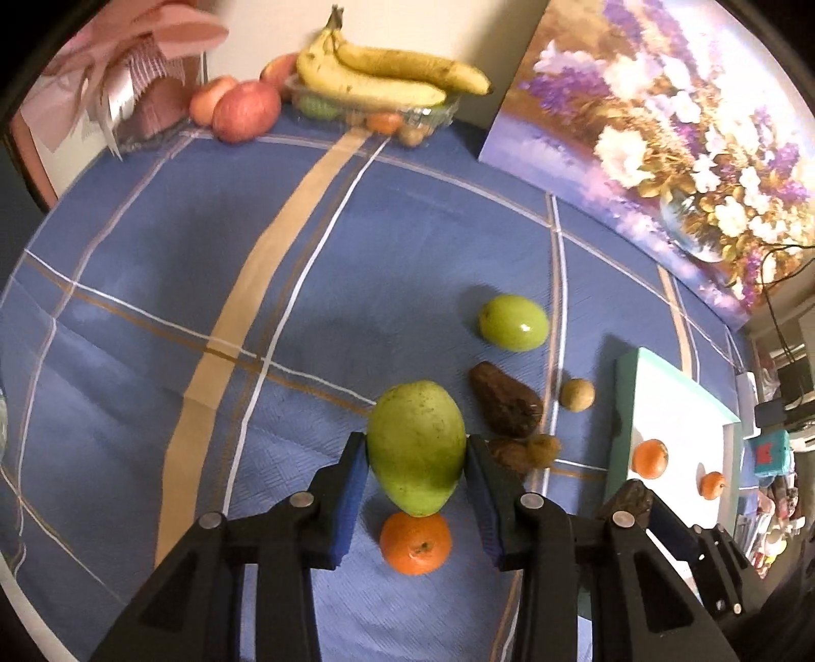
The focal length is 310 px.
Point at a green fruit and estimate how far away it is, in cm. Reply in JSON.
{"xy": [417, 437], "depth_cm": 10.1}
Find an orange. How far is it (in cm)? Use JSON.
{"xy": [417, 546], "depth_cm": 13.6}
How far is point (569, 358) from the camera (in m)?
0.23
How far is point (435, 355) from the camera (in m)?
0.20
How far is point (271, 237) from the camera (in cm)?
20.3
